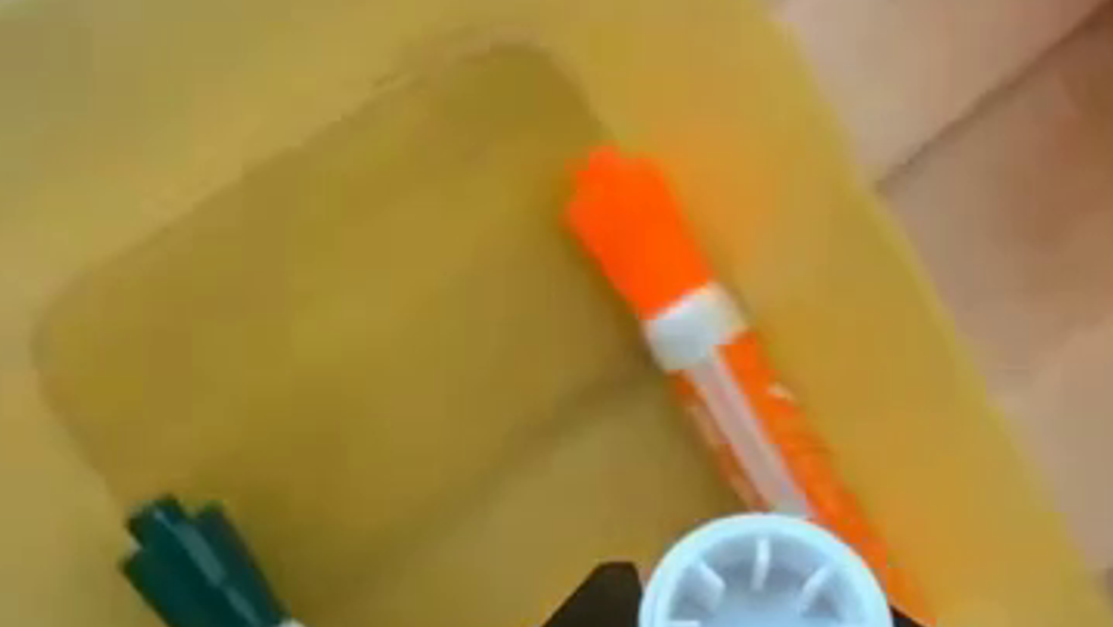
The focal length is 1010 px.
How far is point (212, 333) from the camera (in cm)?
17.5
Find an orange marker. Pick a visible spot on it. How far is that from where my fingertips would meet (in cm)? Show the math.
Where the fingertips would meet: pixel (740, 616), depth ≈ 11.0 cm
Orange marker: pixel (627, 225), depth ≈ 17.1 cm
Ahead = object depth − fingertip depth = 17.1 − 11.0 = 6.1 cm
Right of the fingertips ≈ -1.3 cm
Down from the fingertips ≈ -5.6 cm
Total distance = √(ahead² + right² + down²) = √(6.1² + (-1.3)² + (-5.6)²) = 8.4 cm
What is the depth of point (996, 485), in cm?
20.4
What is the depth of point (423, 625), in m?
0.184
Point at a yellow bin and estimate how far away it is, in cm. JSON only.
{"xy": [147, 249], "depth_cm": 17.2}
